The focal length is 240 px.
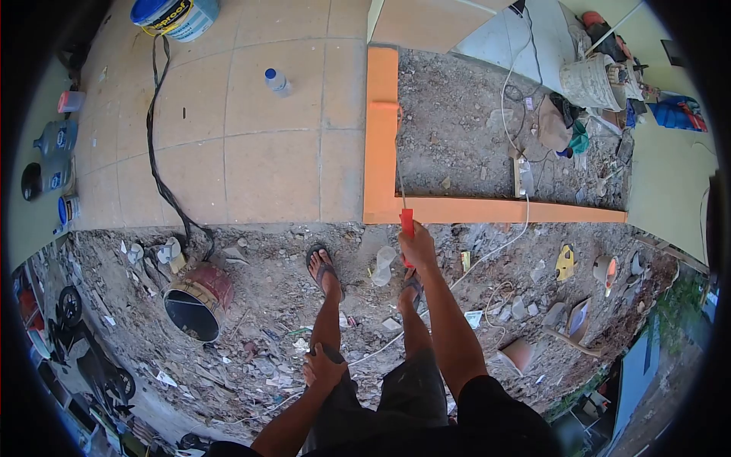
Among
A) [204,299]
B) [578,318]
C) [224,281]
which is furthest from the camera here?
[578,318]

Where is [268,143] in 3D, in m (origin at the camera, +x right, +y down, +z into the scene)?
(-0.386, -0.333, 0.806)

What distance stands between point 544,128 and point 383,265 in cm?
119.0

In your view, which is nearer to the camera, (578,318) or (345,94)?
(345,94)

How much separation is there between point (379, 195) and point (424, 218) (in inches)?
11.64

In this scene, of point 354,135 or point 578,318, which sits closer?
point 354,135

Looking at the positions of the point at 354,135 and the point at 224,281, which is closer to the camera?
the point at 354,135

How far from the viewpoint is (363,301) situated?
3.660ft

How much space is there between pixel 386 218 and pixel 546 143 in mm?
1063

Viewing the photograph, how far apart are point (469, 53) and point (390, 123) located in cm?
53.8

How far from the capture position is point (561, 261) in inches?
49.19

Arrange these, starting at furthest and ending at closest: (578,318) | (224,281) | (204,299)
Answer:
(578,318) > (224,281) > (204,299)

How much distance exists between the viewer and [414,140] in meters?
0.914

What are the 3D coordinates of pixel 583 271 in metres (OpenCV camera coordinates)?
(1.775, 0.346, 1.289)

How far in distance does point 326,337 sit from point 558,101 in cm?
160.6

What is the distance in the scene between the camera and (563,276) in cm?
125.5

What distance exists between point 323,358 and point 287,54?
108.1 cm

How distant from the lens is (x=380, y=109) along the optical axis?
775 mm

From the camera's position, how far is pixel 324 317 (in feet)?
2.493

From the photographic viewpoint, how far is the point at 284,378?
4.071ft

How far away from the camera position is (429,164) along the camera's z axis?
0.969m

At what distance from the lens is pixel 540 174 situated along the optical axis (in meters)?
1.056

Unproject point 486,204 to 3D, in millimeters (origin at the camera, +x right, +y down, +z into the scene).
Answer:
(596, -128, 1071)
